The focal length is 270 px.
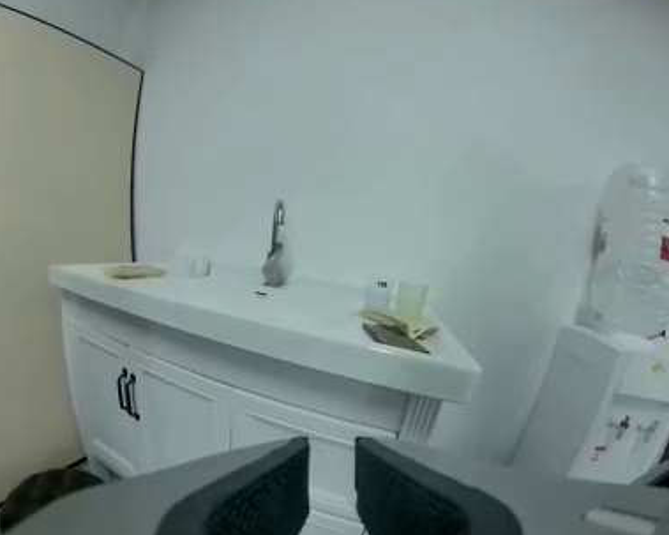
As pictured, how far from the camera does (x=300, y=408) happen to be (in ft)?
1.24

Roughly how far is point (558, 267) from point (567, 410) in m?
0.41

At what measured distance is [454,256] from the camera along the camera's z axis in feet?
2.41

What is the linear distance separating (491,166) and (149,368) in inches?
39.59

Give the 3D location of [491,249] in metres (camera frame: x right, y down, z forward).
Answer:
(0.449, -0.062, 0.710)

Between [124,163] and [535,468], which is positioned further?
[124,163]

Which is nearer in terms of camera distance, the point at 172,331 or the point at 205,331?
the point at 205,331

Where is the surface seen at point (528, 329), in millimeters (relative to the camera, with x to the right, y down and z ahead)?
(580, 165, 677)

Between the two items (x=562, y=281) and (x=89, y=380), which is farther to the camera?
(x=562, y=281)

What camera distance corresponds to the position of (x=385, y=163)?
780 millimetres

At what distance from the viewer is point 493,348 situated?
2.300ft

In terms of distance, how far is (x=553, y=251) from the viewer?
0.67 meters

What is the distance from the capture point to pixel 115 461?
1.667 ft

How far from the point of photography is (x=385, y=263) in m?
0.78

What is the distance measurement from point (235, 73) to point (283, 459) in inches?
48.29

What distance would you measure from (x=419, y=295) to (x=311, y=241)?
1.211 ft

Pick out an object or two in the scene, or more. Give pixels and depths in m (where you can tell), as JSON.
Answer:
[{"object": "upright faucet", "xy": [279, 242]}, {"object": "water dispenser", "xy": [615, 392]}, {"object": "sink", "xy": [267, 299], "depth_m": 0.693}, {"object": "cabinet door", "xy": [180, 415], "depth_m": 0.437}]

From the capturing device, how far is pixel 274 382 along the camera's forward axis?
38.7 cm
